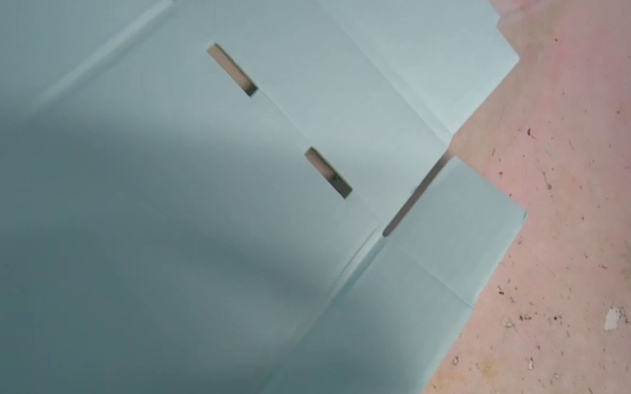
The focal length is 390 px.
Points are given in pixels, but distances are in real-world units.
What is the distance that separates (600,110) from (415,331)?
157mm

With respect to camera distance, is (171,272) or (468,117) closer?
(171,272)

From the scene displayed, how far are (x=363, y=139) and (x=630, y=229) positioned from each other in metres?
0.17

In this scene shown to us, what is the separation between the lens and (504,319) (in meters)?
0.17

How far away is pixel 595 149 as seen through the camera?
214mm

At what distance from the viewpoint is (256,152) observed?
13.8 cm

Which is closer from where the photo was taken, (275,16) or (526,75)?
(275,16)

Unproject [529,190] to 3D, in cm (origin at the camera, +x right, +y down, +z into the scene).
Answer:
(10.0, -0.1, 19.0)

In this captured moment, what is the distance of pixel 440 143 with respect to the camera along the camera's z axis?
0.565ft

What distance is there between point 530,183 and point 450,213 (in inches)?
2.00

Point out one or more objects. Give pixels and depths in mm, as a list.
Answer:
- light-blue box blank (115, 170): 118 mm

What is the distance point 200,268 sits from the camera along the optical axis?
123mm

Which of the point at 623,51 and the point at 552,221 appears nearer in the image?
the point at 552,221

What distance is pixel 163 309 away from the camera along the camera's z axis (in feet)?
0.38

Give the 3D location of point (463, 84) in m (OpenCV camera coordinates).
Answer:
(0.065, -0.045, 0.183)

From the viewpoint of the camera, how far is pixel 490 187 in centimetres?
18.0

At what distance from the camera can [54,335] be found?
0.10 metres

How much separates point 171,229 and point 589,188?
0.675ft
